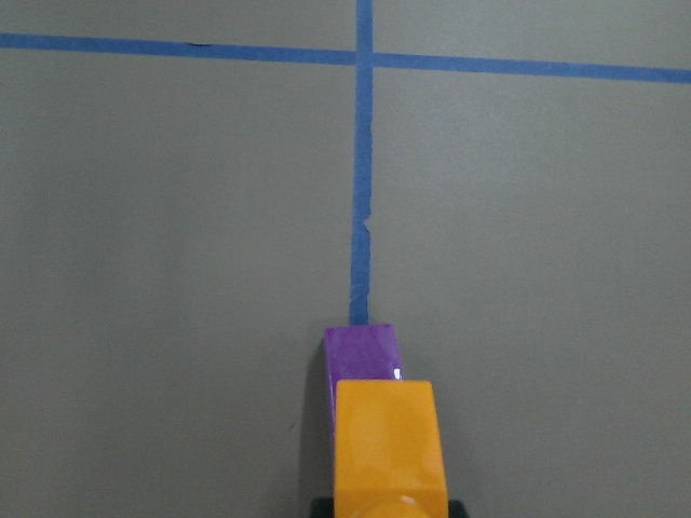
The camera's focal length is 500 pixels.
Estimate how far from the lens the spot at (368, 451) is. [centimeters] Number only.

14.8

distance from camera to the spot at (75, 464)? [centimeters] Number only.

21.7

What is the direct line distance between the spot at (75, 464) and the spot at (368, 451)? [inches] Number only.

5.8

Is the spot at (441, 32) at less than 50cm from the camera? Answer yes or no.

yes

